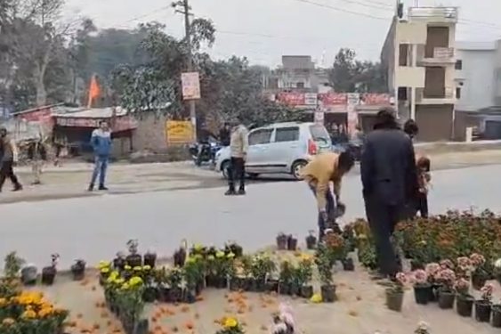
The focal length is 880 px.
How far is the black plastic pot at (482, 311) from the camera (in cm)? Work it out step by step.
Edge pixels: (483, 300), (483, 322)
True size ≈ 17.1 cm
Size in the image = 322 − 300 = 22 px
Distance = focal length × true size ÷ size in the image = 880 × 17.1 ÷ 22 = 684.0 cm
